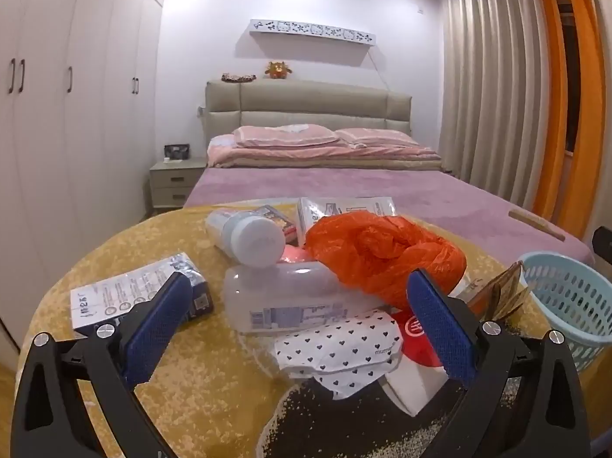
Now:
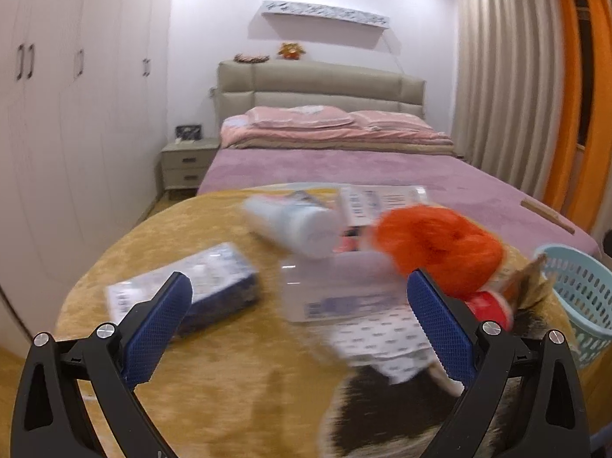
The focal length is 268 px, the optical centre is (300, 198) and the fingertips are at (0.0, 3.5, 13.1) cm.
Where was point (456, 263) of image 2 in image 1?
[400, 272]
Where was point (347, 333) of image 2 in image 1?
[290, 345]
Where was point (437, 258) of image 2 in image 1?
[379, 267]
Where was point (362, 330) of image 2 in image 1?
[306, 342]
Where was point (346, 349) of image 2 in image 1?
[288, 360]
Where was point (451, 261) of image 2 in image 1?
[394, 270]
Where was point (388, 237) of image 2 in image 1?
[322, 245]
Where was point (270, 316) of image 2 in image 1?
[221, 325]
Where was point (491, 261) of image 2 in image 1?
[447, 270]
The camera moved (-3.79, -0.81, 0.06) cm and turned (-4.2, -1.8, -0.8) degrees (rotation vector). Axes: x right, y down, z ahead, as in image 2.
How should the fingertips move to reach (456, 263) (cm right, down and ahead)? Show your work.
In image 1: (400, 272)
Lens distortion: too large to triangulate
Depth ~ 16.1 cm
Right of the camera ~ 10.9 cm
Down from the camera ~ 4.5 cm
Offset = (right, down, depth) - fingertips = (10.9, 4.5, 16.1) - (0.0, 3.5, 13.1) = (10.9, 1.0, 3.0) cm
Between the fingers? no
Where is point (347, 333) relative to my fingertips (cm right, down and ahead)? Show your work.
In image 1: (290, 345)
Lens distortion: too large to triangulate
Depth ~ 17.2 cm
Right of the camera ~ 3.3 cm
Down from the camera ~ 9.6 cm
Offset = (right, down, depth) - fingertips = (3.3, 9.6, 17.2) - (0.0, 3.5, 13.1) = (3.3, 6.1, 4.1) cm
Between the fingers? no
